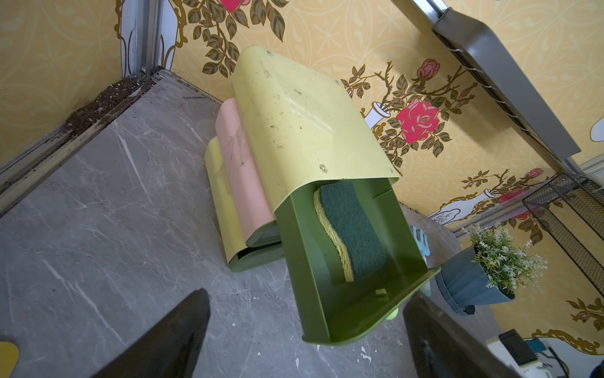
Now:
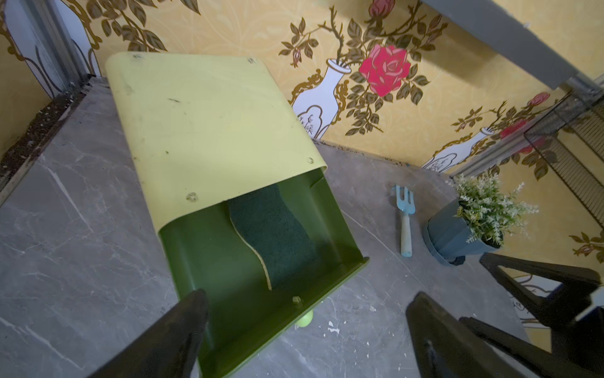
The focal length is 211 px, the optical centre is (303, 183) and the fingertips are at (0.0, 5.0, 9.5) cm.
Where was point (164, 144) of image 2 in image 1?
[298, 121]
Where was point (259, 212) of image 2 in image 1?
[344, 205]
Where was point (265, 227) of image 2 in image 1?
[349, 219]
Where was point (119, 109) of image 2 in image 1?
[256, 87]
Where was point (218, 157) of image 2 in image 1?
[333, 144]
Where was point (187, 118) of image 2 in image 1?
[308, 108]
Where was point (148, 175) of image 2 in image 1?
[287, 141]
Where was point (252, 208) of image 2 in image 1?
[339, 199]
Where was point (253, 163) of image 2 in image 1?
[356, 157]
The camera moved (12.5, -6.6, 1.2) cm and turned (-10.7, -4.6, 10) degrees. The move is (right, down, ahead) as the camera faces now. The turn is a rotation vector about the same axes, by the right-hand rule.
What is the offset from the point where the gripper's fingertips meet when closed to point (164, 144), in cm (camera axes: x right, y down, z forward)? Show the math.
In image 1: (298, 121)
Lens distortion: small
With the camera's turn undone = (298, 121) rotated by (10.7, 4.6, -10) degrees = (300, 76)
Shift in x = 300 − 164 = 136 px
Pixels from centre = 300 − 303 = -3 px
Depth = (focal length × move right − pixels from centre × move ahead) ÷ shift = (211 × 12.5 − (-3) × 1.2) ÷ 136 = (2637.5 − (-3.6)) ÷ 136 = 2641.1 ÷ 136 = 19.4 cm
Right of the camera ≈ -12.8 cm
Down from the camera ≈ -3.3 cm
Offset = (right, down, depth) − fingertips = (-12.8, -3.3, 19.4) − (0.0, 5.0, 9.5) = (-12.8, -8.3, 9.9) cm
Would closing now pinch that exact spot? no
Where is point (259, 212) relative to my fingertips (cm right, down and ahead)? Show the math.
In image 1: (344, 205)
Lens distortion: small
With the camera's turn undone = (344, 205) rotated by (10.7, 4.6, -10) degrees = (362, 157)
Shift in x = 362 − 259 = 103 px
Pixels from centre = 362 − 303 = 59 px
Depth = (focal length × move right − pixels from centre × move ahead) ÷ shift = (211 × 12.5 − 59 × 1.2) ÷ 103 = (2637.5 − 70.8) ÷ 103 = 2566.7 ÷ 103 = 24.9 cm
Right of the camera ≈ -5.3 cm
Down from the camera ≈ 3.2 cm
Offset = (right, down, depth) − fingertips = (-5.3, 3.2, 24.9) − (0.0, 5.0, 9.5) = (-5.3, -1.8, 15.4) cm
Would closing now pinch that exact spot? no
